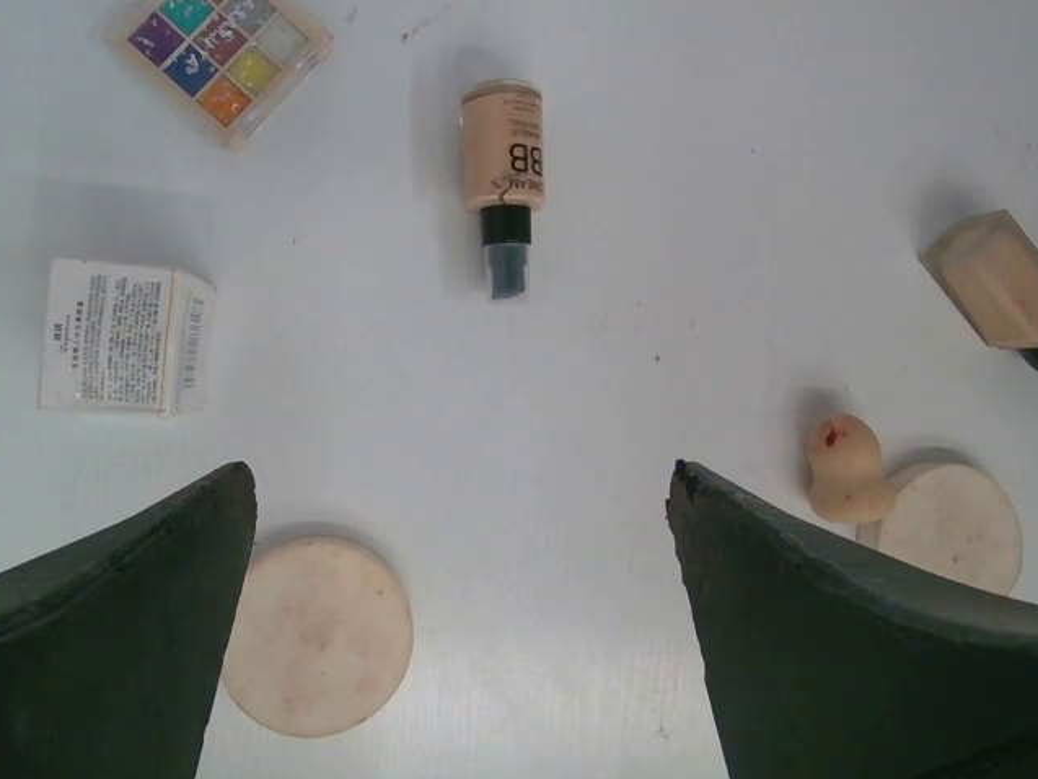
<question>In 'from the camera, the colourful palette is on the ___ of the peach BB bottle at (504, 163)', which option is correct, right or left?</question>
<answer>left</answer>
<question>A horizontal scan of the image sees the peach BB bottle at (504, 163) before the beige sponge. At which edge, right or left, does the scan finish?</question>
<answer>right</answer>
<question>If the colourful palette and the beige sponge swapped places, would the colourful palette end up farther left in the picture?</question>
<answer>no</answer>
<question>To hold on to the small white carton at (124, 338) for as long as possible while panning, which way should the camera go, right or left?</question>
<answer>left</answer>
<question>Looking from the bottom of the picture upward, is the colourful palette seen earlier than the beige sponge?</question>
<answer>no</answer>
<question>Suppose the picture is rotated 270 degrees counterclockwise. Is the small white carton at (124, 338) then in the bottom or top half?</question>
<answer>top</answer>
